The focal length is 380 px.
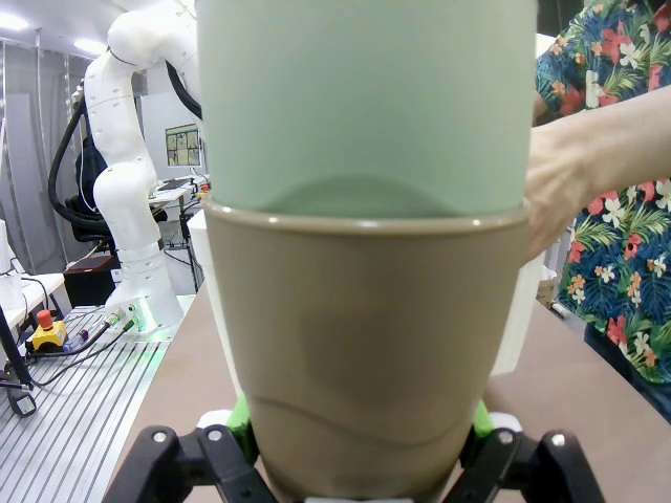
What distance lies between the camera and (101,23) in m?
2.862

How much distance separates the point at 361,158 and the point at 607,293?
2.058 ft

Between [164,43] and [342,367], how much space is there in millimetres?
810

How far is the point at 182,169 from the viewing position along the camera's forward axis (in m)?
3.319

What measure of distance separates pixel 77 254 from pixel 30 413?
3.863 meters

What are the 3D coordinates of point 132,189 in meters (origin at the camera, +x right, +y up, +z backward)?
(-0.430, 0.157, -0.698)

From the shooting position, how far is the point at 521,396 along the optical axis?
0.375 m

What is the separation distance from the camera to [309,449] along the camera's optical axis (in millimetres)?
84

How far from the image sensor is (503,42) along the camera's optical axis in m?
0.055

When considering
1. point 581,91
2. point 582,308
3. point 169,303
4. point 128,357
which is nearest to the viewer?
point 581,91

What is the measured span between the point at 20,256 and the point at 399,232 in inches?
154.42

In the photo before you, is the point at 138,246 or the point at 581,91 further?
the point at 138,246

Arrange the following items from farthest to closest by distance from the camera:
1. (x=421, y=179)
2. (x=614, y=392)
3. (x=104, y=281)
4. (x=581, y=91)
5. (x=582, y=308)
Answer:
1. (x=104, y=281)
2. (x=582, y=308)
3. (x=581, y=91)
4. (x=614, y=392)
5. (x=421, y=179)

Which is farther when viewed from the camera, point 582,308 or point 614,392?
point 582,308

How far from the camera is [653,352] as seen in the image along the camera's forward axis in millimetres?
384

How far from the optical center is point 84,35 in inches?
114.61

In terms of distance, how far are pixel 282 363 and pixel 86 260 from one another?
2847mm

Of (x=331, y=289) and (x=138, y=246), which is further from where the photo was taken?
(x=138, y=246)

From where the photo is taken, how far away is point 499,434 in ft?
0.307

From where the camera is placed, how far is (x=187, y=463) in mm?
87

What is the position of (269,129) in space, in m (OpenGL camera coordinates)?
(-0.012, 0.023, -0.062)

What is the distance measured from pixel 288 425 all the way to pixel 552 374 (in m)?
0.436

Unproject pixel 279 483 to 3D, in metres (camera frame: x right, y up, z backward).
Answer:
(-0.017, -0.066, -0.098)
